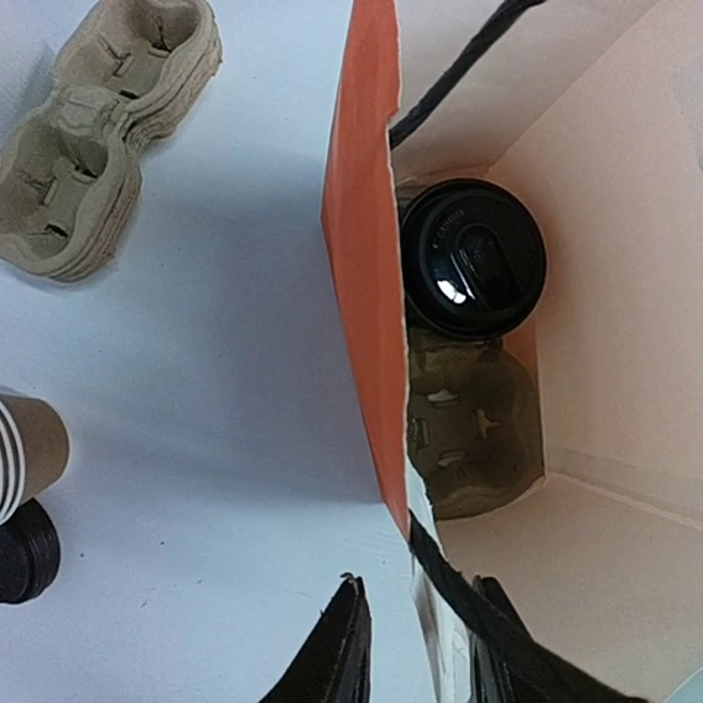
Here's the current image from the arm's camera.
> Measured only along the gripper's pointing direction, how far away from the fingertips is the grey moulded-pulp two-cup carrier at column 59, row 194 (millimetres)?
231 mm
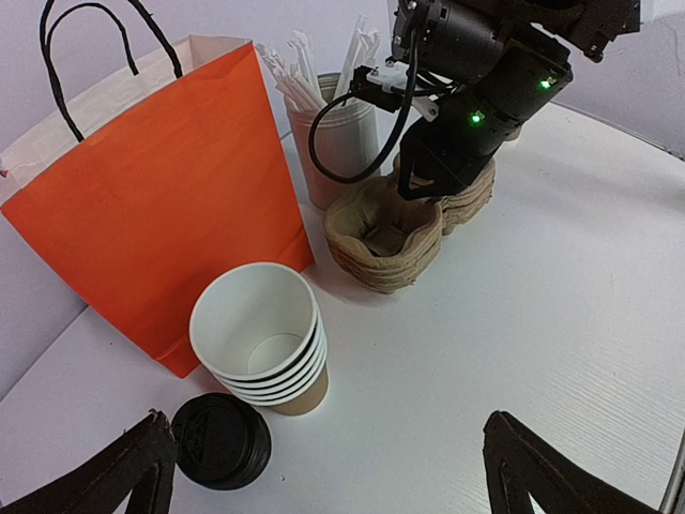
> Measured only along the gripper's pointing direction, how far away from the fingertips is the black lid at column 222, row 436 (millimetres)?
121 mm
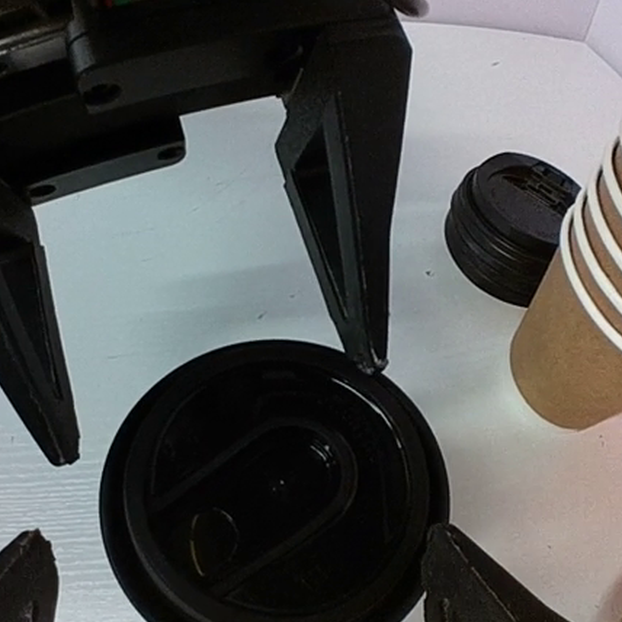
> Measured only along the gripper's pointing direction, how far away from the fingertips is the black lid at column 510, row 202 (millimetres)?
183 mm
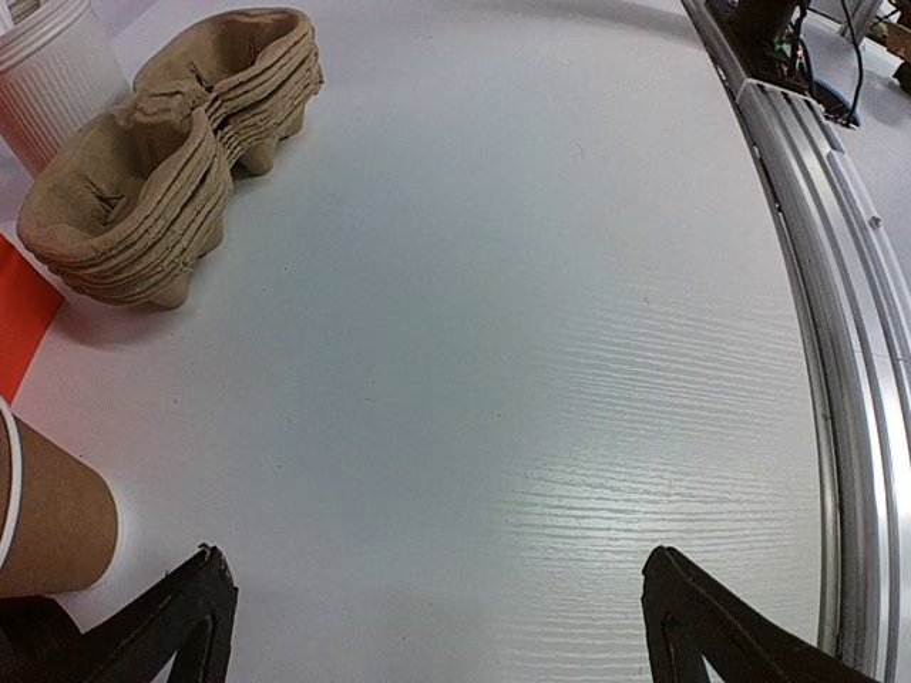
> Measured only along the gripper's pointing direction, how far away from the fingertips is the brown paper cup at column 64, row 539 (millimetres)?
29 mm
